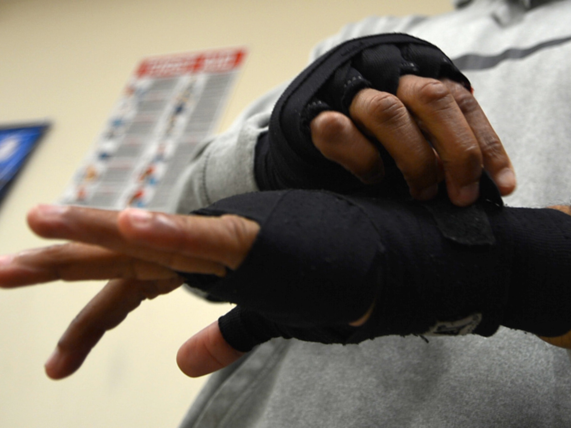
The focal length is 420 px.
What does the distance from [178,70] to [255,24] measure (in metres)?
0.28

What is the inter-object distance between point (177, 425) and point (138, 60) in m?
1.17

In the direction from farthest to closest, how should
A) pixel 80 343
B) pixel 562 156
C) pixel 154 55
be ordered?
pixel 154 55 > pixel 562 156 > pixel 80 343

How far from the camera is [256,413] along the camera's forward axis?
1.66 ft

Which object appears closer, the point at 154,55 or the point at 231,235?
the point at 231,235

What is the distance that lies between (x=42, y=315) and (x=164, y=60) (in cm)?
86

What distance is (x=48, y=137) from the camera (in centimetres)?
134

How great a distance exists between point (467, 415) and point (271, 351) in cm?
23

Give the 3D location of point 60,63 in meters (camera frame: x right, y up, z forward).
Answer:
(-0.82, 0.55, 1.53)

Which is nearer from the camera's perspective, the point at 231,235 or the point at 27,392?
the point at 231,235

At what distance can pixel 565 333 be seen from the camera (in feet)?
1.12

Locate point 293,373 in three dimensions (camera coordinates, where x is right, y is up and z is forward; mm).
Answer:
(9, -185, 490)

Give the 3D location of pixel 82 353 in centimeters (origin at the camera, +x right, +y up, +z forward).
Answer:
(-16, -11, 33)

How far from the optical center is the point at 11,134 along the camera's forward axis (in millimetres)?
1349

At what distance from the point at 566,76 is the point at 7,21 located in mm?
1997

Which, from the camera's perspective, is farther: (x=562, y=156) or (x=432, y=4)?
(x=432, y=4)

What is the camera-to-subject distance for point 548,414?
1.28 feet

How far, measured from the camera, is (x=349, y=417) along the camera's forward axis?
44cm

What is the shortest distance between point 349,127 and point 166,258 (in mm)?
194

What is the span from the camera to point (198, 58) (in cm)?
133

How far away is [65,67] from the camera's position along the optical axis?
4.95ft

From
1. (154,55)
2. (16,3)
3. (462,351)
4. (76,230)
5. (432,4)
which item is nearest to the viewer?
(76,230)

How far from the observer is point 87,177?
3.93 feet
